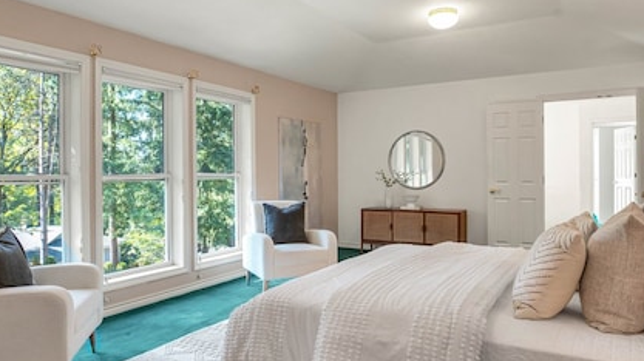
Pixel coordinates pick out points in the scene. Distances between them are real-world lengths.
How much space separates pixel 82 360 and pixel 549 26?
500cm

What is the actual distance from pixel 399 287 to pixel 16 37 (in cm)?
301

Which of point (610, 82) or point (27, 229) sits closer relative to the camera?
point (27, 229)

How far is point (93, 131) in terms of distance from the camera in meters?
3.66

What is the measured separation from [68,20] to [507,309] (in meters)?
3.52

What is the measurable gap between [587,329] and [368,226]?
475 centimetres

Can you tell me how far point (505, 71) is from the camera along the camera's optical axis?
19.1 feet

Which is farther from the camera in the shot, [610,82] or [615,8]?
[610,82]

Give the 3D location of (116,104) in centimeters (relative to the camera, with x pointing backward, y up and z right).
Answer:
(-398, 65, -176)

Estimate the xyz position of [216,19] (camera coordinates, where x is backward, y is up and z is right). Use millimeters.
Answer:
(-4044, 1402, -914)

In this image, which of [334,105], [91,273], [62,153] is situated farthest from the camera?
[334,105]

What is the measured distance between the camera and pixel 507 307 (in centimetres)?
185

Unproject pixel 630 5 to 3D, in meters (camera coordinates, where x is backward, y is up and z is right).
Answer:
(-3.72, 1.38, 2.42)

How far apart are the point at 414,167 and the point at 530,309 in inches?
193

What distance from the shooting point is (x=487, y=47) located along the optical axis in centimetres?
534

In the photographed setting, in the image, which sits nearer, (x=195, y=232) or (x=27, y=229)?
(x=27, y=229)

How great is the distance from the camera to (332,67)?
5814 mm

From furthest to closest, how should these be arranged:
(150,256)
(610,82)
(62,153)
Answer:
(610,82) > (150,256) > (62,153)

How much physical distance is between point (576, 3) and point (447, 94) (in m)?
2.31

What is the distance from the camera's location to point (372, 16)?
14.8ft

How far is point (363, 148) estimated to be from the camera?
6849 mm

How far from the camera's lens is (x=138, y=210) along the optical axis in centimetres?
421

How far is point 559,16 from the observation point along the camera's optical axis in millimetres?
4570
